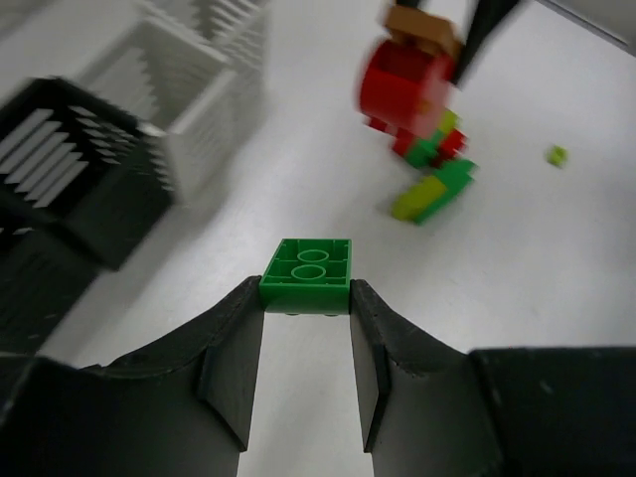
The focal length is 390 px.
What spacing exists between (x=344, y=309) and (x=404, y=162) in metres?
0.308

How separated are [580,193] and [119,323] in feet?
1.629

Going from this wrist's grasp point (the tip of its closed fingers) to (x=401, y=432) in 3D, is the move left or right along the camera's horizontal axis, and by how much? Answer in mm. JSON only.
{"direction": "right", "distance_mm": 18}

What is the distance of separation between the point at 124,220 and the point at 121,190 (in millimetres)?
33

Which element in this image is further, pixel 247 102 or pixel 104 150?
pixel 247 102

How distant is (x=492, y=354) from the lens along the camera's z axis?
3.4 centimetres

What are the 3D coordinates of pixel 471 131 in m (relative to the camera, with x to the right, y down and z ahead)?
(0.174, -0.130, 0.448)

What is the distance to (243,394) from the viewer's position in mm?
109

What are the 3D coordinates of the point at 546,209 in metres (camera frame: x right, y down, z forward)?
(0.250, -0.039, 0.428)

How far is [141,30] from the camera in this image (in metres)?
0.287

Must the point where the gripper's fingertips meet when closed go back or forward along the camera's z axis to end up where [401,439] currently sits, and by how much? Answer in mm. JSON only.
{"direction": "back", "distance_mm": 85}

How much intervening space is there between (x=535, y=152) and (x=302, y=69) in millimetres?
288

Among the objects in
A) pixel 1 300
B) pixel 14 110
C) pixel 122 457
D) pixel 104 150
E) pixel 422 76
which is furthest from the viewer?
pixel 104 150

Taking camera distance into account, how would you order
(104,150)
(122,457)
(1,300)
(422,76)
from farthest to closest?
(104,150)
(1,300)
(422,76)
(122,457)

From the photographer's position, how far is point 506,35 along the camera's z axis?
525 millimetres

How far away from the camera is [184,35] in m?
0.284

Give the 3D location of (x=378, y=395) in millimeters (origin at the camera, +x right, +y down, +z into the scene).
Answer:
(11, 30, 76)

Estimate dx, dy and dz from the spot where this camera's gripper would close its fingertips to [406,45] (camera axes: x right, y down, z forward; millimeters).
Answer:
(45, -106, 25)

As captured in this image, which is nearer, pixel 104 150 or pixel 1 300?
pixel 1 300

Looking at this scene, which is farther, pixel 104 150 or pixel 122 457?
pixel 104 150

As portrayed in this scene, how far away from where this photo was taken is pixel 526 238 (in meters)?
0.408

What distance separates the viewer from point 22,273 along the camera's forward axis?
22.3cm

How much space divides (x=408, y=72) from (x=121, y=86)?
235 mm

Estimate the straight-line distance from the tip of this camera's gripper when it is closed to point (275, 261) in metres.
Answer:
0.017

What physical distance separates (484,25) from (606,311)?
34.7 centimetres

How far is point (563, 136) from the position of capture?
0.475 m

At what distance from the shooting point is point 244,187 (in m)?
0.366
